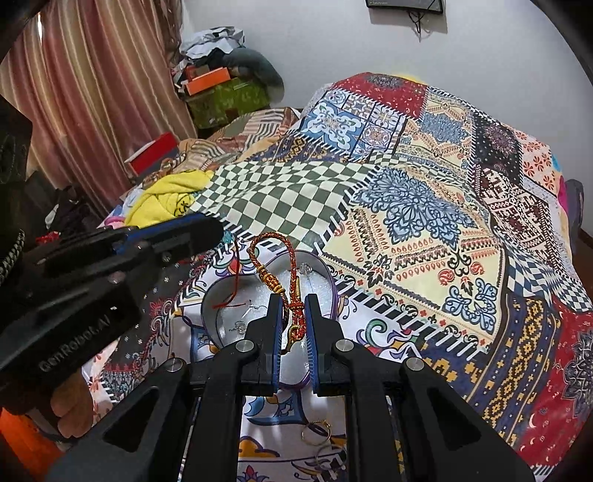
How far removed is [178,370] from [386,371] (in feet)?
0.235

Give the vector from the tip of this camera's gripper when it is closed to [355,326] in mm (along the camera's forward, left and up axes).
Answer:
(37, -51, -27)

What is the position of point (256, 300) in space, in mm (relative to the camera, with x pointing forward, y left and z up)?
(171, 25, -43)

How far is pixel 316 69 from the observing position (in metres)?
1.149

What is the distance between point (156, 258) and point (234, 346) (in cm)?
5.3

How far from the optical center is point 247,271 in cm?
20.7

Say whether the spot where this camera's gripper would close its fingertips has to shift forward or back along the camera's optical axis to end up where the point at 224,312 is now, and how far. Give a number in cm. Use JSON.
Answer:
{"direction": "forward", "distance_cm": 3.9}

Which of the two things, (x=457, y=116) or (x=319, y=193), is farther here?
(x=457, y=116)

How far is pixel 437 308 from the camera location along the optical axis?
0.138m

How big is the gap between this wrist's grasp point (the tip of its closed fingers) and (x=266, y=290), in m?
0.050

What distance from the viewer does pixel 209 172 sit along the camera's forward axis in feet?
1.552

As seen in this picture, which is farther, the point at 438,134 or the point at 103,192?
the point at 103,192

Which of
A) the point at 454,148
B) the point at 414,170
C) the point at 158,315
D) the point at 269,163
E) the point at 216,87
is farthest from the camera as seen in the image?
the point at 216,87

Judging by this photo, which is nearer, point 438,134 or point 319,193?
point 319,193

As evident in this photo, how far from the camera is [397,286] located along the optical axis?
0.161 meters

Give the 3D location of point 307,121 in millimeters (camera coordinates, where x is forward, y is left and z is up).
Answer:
(448, -40, 271)

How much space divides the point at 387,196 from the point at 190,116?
5.802 ft

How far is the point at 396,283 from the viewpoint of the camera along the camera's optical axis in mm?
162

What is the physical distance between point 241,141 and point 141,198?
22.23 inches

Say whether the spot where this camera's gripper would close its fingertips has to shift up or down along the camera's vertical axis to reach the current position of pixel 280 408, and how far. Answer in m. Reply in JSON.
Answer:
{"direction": "down", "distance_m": 0.080}

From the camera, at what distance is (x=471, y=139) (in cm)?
35.3

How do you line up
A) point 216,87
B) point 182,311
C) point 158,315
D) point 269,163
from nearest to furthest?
1. point 182,311
2. point 158,315
3. point 269,163
4. point 216,87

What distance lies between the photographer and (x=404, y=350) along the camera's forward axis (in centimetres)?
14.2

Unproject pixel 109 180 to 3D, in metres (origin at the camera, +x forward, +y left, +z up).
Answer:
(1.210, 1.273, 0.463)

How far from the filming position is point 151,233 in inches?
3.85

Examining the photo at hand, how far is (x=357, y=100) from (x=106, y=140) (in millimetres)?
1616

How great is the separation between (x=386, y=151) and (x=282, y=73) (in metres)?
1.363
